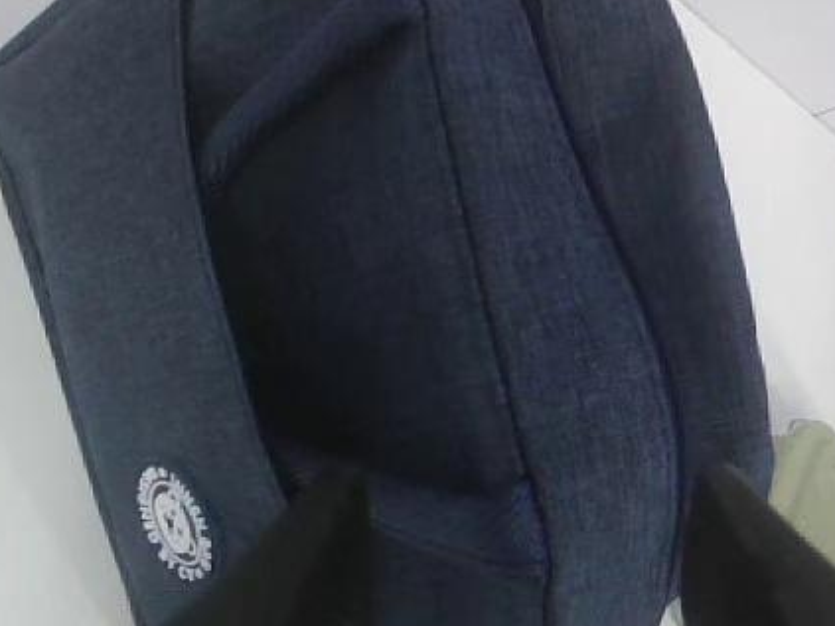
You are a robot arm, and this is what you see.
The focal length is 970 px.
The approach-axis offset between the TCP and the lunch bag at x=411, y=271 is 9 centimeters.
